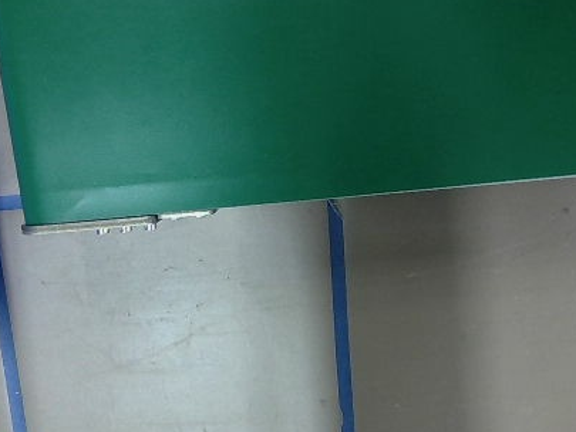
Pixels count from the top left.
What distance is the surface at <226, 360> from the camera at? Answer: 47.4 cm, roughly.
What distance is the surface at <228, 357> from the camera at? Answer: 47.4 cm, roughly.
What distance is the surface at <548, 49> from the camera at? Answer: 37.7 cm, roughly.
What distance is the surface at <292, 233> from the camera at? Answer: 46.2 cm, roughly.
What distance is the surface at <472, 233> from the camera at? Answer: 46.1 cm, roughly.
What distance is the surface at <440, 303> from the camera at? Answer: 46.8 cm, roughly.
